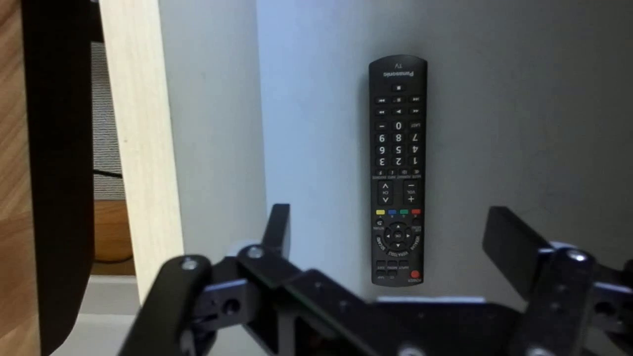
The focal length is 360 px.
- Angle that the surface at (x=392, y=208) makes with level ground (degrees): 0 deg
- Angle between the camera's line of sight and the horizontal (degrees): 77 deg
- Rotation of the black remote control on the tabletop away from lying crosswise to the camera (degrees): 87 deg
